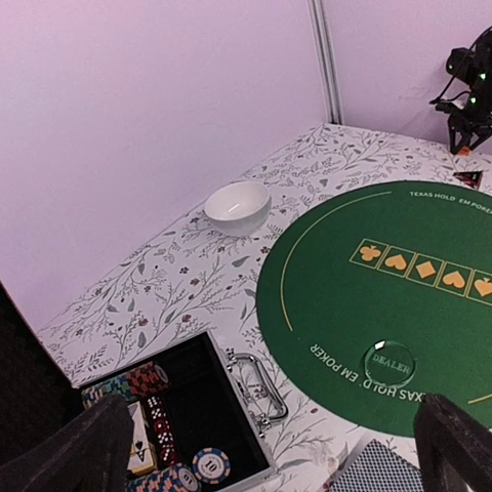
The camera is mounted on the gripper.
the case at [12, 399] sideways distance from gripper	left by 0.242 meters
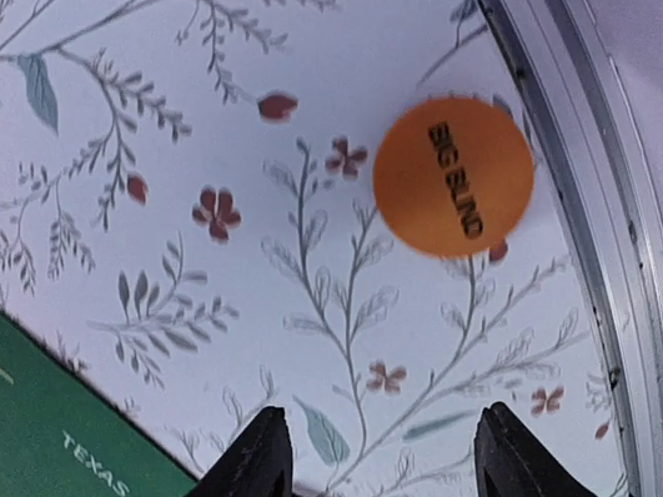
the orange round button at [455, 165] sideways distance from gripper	right by 0.022 meters
